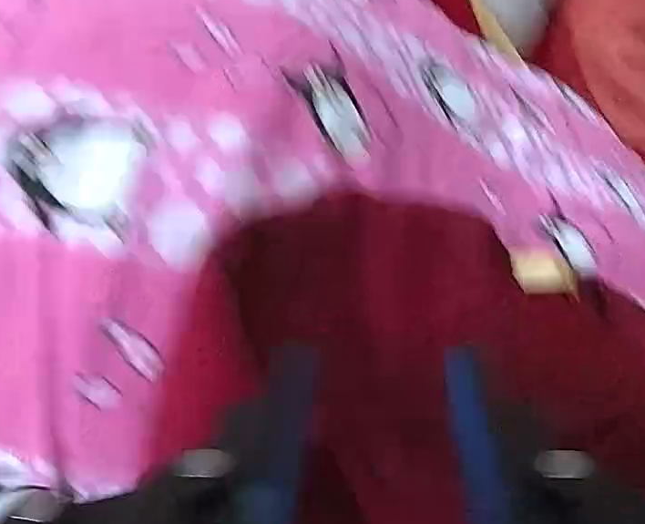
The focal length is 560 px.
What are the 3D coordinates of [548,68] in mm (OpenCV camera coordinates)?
(316, -271, 710)

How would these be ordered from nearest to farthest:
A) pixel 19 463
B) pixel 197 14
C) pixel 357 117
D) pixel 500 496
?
pixel 500 496, pixel 19 463, pixel 197 14, pixel 357 117

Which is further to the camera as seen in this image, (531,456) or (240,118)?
(240,118)

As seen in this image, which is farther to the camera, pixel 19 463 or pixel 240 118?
pixel 240 118

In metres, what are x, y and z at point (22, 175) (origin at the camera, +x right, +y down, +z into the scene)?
(-0.111, -0.030, 0.184)

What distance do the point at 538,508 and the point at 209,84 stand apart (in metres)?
0.205

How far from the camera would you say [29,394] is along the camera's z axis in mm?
165

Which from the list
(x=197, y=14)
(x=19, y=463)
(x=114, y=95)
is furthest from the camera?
(x=197, y=14)

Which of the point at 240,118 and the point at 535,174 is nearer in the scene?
the point at 240,118

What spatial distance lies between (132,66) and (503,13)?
1.708 ft

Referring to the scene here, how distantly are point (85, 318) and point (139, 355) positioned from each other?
22 mm

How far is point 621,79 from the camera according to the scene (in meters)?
0.663

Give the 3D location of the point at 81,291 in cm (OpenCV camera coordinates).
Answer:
(-8.2, 1.1, 17.8)

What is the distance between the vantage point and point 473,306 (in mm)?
238

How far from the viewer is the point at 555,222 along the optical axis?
0.355 metres

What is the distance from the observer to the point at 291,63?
9.89 inches

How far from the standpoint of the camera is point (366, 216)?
0.720 ft

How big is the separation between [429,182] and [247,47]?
0.121 metres

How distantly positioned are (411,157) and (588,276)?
15.1 centimetres

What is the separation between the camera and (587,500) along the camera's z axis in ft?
0.225

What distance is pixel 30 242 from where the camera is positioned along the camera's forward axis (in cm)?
17.7

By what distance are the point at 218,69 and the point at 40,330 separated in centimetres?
13.0

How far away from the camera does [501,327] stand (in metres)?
0.244
